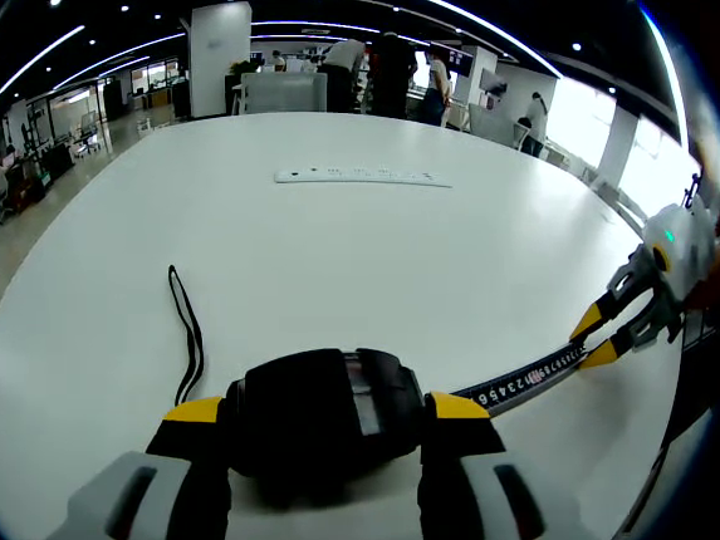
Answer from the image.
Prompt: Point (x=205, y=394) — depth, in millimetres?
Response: 131 millimetres.

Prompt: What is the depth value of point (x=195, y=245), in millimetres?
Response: 225 millimetres.

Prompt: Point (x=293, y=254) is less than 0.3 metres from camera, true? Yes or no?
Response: Yes.

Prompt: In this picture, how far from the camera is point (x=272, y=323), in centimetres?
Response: 18.0 centimetres.

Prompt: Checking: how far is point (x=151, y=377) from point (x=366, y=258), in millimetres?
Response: 207 millimetres.

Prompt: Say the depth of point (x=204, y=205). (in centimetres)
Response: 27.7 centimetres.

